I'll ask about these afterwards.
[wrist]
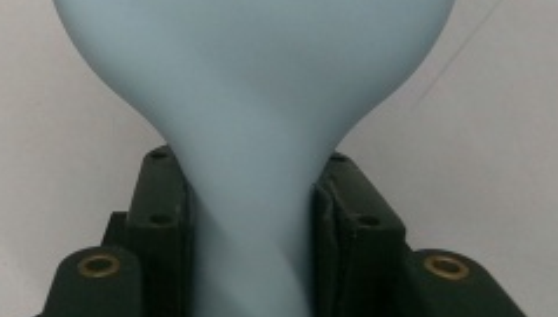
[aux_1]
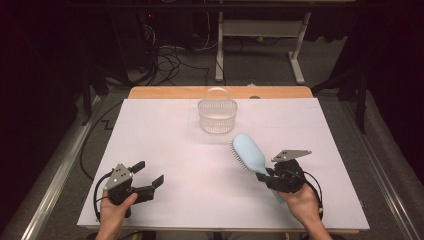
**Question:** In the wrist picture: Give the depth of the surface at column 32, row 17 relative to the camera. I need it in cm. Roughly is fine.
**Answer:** 20

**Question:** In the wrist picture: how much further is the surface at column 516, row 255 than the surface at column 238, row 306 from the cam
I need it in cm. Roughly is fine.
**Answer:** 8

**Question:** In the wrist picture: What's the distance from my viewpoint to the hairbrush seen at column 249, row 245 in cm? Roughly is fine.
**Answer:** 8

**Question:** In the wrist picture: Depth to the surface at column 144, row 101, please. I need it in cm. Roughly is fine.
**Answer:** 7

